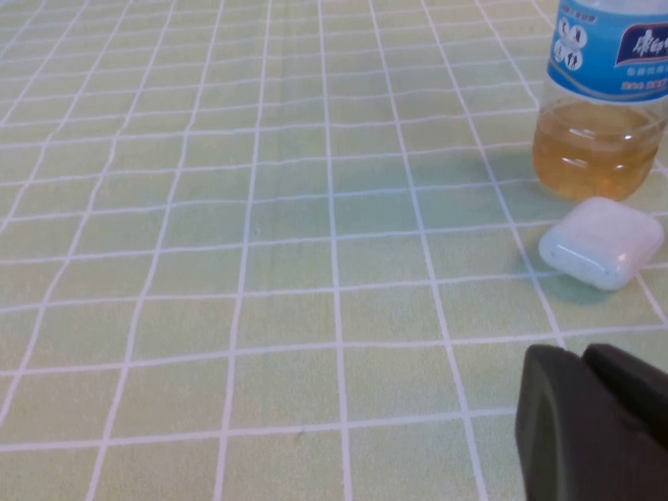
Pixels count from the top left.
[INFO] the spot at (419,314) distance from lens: 29 cm.
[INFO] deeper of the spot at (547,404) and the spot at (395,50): The spot at (395,50).
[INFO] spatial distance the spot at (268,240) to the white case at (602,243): 17 cm.
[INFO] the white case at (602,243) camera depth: 29 cm.
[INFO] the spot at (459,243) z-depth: 33 cm.
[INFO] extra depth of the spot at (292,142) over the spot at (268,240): 8 cm.
